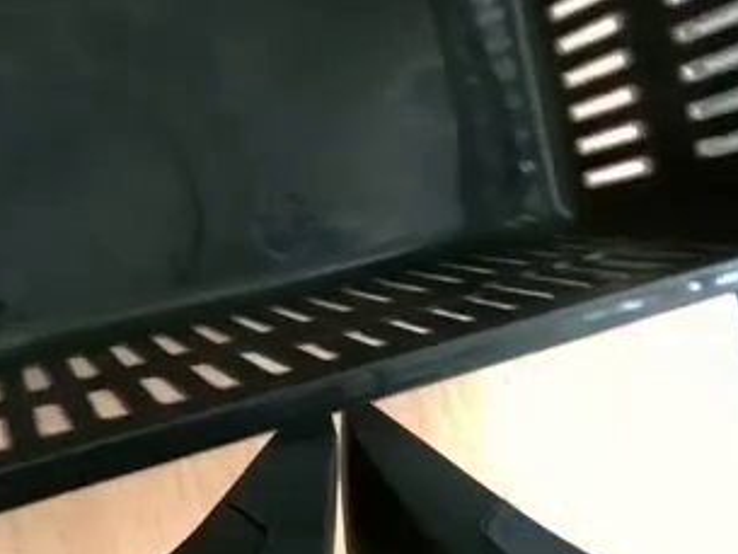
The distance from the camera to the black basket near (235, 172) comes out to 6.0 in.
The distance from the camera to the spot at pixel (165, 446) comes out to 3.3 in.
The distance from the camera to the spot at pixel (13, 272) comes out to 5.3 in.
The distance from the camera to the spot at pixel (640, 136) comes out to 6.5 in.
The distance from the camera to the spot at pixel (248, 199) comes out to 6.0 in.
